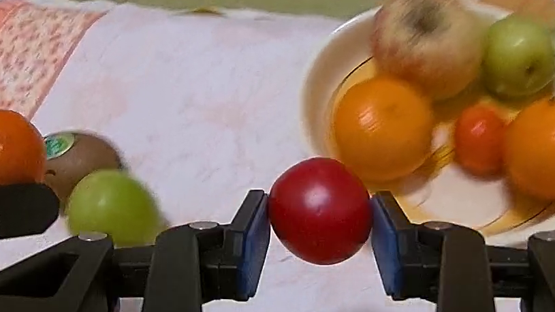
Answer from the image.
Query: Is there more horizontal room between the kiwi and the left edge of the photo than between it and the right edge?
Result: no
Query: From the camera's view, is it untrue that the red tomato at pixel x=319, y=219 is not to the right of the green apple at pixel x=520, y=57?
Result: no
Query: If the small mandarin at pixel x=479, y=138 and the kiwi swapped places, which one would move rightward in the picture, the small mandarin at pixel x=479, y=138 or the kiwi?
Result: the kiwi
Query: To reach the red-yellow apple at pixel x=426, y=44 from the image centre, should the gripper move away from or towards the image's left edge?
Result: away from
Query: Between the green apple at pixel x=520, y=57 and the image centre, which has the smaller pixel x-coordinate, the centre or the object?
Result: the centre
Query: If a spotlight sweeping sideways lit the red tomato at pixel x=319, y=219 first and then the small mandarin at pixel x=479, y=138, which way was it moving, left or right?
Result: right
